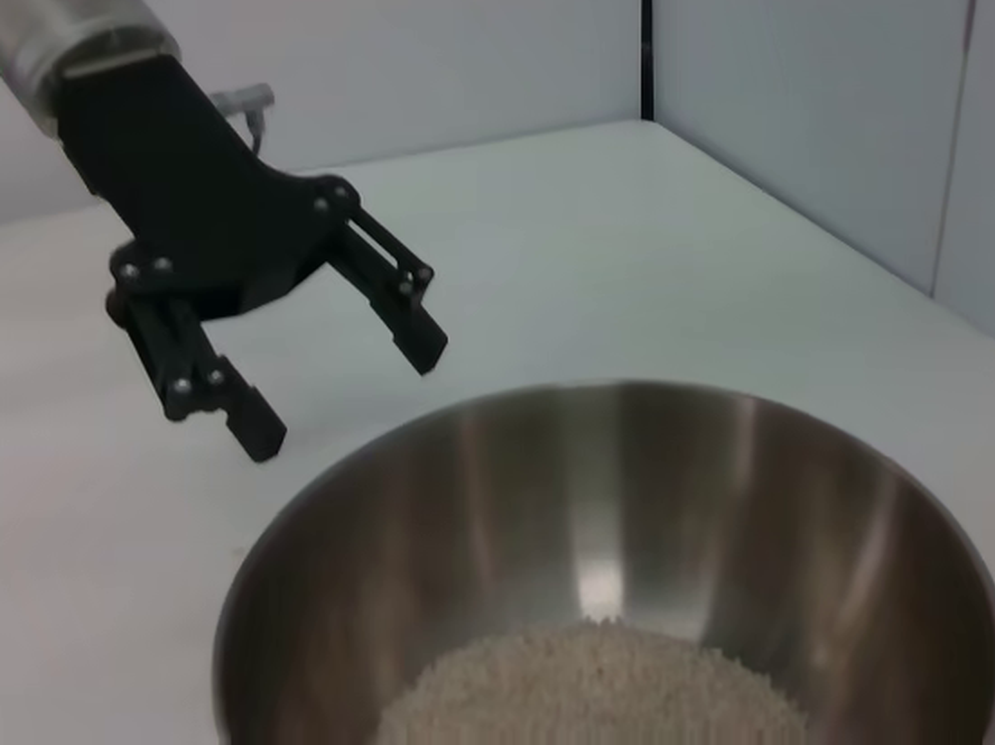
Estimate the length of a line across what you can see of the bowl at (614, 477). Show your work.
Physical size: about 22.5 cm
Edges: (244, 563), (981, 563)
Size in the image = 981 - 244 = 737 px
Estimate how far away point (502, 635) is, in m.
0.421
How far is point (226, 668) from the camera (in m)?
0.314
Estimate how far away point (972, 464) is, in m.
0.517
